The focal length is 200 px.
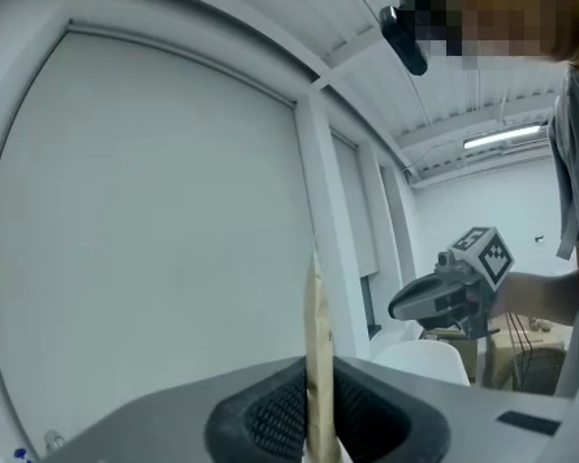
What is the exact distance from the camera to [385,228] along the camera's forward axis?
76.14 inches

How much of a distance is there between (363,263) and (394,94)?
1800 mm

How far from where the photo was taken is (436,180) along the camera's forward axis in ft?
10.560

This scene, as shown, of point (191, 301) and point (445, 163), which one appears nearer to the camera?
point (191, 301)

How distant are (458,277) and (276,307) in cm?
86.2

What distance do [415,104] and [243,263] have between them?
246.5cm

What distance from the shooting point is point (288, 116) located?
141.9 cm

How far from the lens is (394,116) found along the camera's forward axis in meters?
2.056

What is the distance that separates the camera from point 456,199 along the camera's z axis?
124.06 inches

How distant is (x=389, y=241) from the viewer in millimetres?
1898

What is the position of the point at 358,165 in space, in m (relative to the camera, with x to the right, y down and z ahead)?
(0.757, -0.765, 2.130)

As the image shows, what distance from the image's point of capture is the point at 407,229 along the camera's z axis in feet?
8.142

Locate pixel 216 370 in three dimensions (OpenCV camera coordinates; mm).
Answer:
(-313, 538, 656)

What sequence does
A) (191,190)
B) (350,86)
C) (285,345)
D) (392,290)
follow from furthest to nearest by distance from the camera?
(392,290) > (350,86) > (285,345) > (191,190)

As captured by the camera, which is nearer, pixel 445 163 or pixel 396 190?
pixel 396 190

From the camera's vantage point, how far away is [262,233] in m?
1.009

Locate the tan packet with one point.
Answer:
(316, 418)

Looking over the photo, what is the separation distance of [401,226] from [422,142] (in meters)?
1.233
